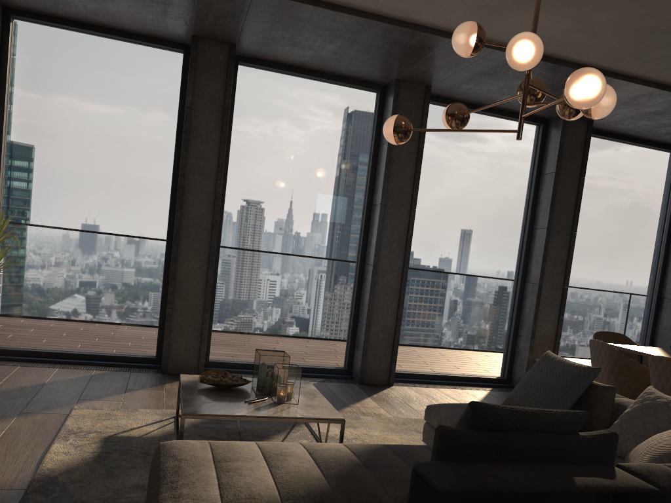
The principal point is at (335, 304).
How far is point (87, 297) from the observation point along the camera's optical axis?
5320mm

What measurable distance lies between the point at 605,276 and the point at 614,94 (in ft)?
13.7

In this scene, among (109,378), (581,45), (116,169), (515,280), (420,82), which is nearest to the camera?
(581,45)

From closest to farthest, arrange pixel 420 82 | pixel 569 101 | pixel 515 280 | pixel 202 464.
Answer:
1. pixel 202 464
2. pixel 569 101
3. pixel 420 82
4. pixel 515 280

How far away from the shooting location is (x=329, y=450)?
8.55 feet

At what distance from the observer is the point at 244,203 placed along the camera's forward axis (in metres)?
5.60

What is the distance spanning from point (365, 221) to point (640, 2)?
298 cm

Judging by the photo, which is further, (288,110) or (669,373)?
(288,110)

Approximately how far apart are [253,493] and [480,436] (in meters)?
0.85

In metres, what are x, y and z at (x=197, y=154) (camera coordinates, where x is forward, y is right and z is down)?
(5.18, -1.23, -1.35)

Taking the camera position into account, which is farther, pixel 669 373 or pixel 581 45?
pixel 581 45

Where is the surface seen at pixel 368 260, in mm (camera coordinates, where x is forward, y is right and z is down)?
(5857, 335, -441)

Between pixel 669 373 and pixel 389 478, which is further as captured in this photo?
pixel 669 373

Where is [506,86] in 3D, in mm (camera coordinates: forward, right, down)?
(5407, 1595, -2042)

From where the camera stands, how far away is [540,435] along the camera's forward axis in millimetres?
2184

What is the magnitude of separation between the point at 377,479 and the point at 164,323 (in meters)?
3.64

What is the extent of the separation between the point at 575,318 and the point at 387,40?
3946mm

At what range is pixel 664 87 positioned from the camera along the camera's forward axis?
5.02 m

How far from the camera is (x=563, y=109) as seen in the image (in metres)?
3.63

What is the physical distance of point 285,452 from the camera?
8.26 feet

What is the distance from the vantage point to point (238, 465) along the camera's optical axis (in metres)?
2.30

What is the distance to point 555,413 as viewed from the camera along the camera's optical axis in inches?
88.3

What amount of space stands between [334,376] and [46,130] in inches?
138
